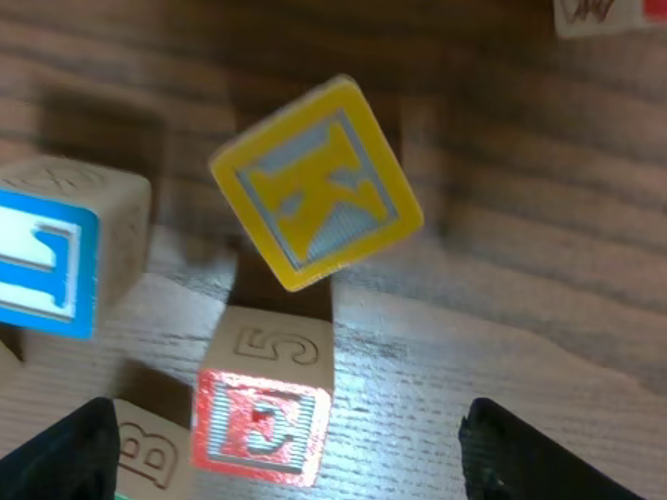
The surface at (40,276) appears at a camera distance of 4 inches.
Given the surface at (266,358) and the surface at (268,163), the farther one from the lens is the surface at (266,358).
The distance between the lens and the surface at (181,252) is 5 inches.
